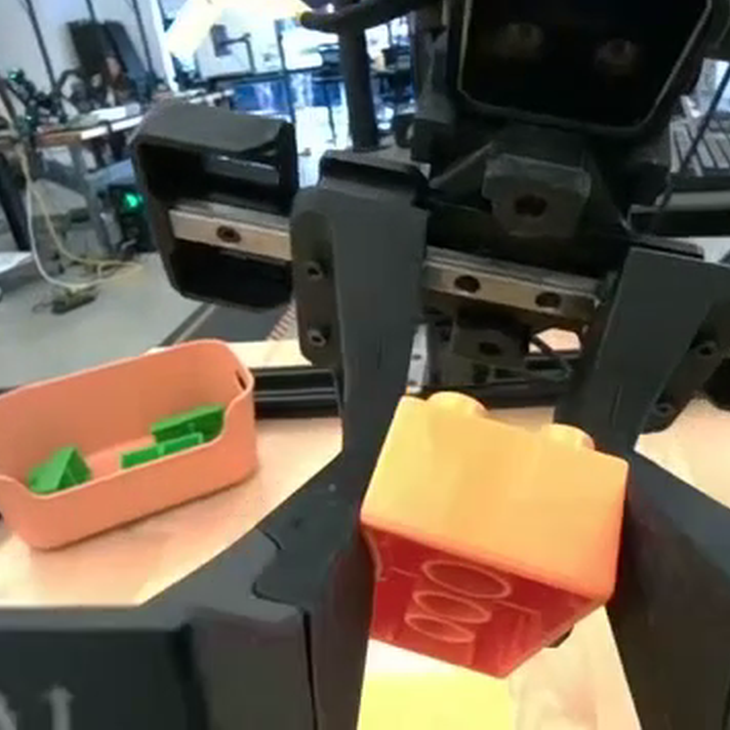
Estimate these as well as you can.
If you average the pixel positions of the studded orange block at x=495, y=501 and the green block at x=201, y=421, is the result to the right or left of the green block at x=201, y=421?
right
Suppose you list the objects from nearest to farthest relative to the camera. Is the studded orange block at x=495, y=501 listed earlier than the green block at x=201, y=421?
yes
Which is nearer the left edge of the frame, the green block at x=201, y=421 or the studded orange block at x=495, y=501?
the green block
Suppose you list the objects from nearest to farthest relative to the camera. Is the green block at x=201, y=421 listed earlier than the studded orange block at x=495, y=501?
no
